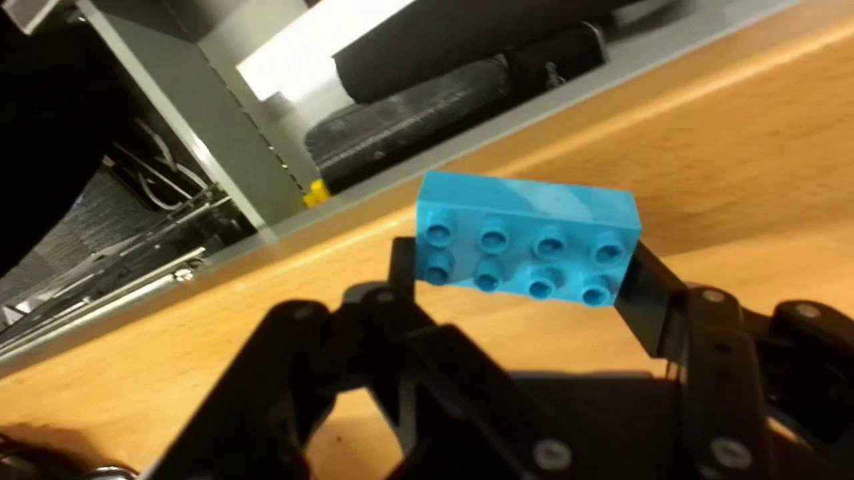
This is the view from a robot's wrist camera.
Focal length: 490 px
The true width of the light blue block is 35mm.
Based on the photo, the length of the light blue block is estimated at 62mm.
Measured from the camera, the light blue block is 141mm away.
